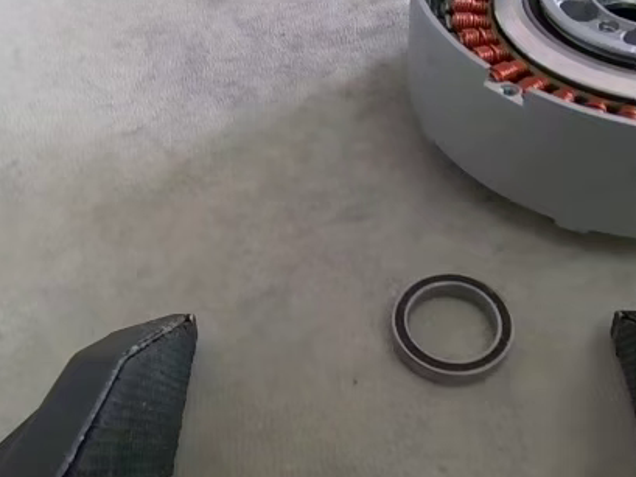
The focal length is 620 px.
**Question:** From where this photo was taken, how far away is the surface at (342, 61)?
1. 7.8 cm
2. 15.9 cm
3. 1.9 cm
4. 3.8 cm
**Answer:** 2

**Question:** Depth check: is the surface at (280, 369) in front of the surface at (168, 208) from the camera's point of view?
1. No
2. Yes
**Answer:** 2

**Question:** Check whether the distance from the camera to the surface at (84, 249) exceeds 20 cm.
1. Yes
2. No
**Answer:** 2

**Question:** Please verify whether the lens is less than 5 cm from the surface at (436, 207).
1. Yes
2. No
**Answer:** 2

